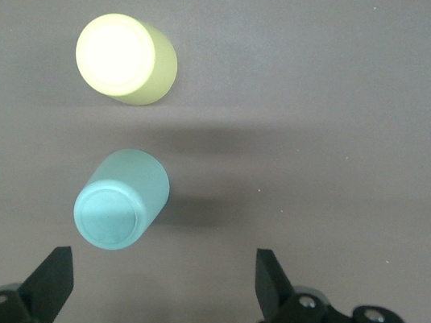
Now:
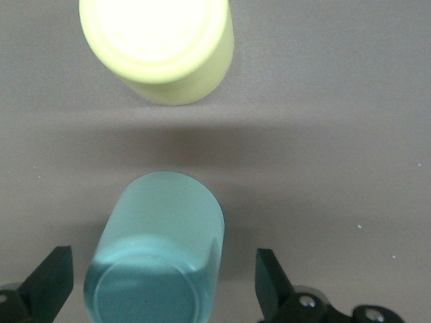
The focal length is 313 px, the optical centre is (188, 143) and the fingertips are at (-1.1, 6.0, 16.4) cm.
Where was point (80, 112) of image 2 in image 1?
[75, 107]
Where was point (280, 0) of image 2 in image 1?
[207, 39]
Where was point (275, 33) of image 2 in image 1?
[204, 60]
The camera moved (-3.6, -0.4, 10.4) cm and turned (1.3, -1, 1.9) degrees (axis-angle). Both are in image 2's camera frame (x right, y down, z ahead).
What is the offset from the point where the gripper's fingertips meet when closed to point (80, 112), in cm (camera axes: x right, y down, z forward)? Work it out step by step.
In image 1: (75, 107)
Lens distortion: small
Without the rotation = (75, 107) rotated by (-1.3, 1, -1.9) degrees = (80, 118)
Shift in y = 118 - 112 = 6 px, too small to triangulate
Estimated depth ≈ 20.4 cm
Right of the camera = (x - centre x) · depth / focal length = (80 - 188) · 20.4 / 313 = -7.0 cm
Down from the camera = (y - centre y) · depth / focal length = (112 - 143) · 20.4 / 313 = -2.0 cm
Offset = (right, down, depth) - fingertips = (-7.0, -2.0, 20.4) - (-1.1, 6.0, 16.4) = (-5.9, -8.0, 4.0) cm
If I closed now, would that point be between the fingertips? no
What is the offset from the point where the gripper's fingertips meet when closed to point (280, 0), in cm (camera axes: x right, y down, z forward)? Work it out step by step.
In image 1: (207, 39)
Lens distortion: small
Without the rotation = (207, 39) rotated by (-1.3, 1, -1.9) degrees = (209, 46)
Shift in x = 209 - 280 = -71 px
Pixels from centre = 209 - 188 = 21 px
Depth = (focal length · move right - pixels from centre · move ahead) / shift = (313 · (-3.6) - 21 · 10.4) / (-71) = (-1126.8 - 218.4) / (-71) = -1345.2 / (-71) = 18.9 cm
Right of the camera ≈ 5.7 cm
Down from the camera ≈ -8.8 cm
Offset = (right, down, depth) - fingertips = (5.7, -8.8, 18.9) - (-1.1, 6.0, 16.4) = (6.8, -14.8, 2.5) cm
If I closed now, would that point be between the fingertips? no
